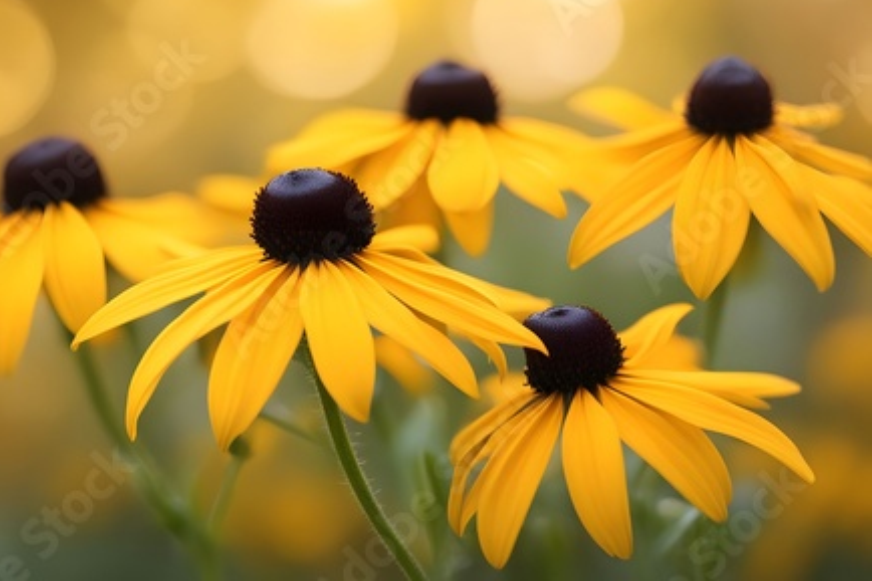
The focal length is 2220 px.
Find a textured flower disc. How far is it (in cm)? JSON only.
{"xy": [312, 218], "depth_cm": 33.9}
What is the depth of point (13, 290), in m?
0.373
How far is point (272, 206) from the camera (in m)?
0.341
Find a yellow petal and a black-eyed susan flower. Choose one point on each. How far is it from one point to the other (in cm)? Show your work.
Yellow petal: at (716, 417), depth ≈ 32.2 cm
Black-eyed susan flower: at (312, 302), depth ≈ 32.1 cm
Difference across the image ≈ 6.1 cm
Depth difference = 32.2 - 32.1 = 0.1 cm
Straight-line distance = √(difference across the image² + depth difference²) = √(6.1² + 0.1²) = 6.1 cm
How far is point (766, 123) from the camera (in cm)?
38.7
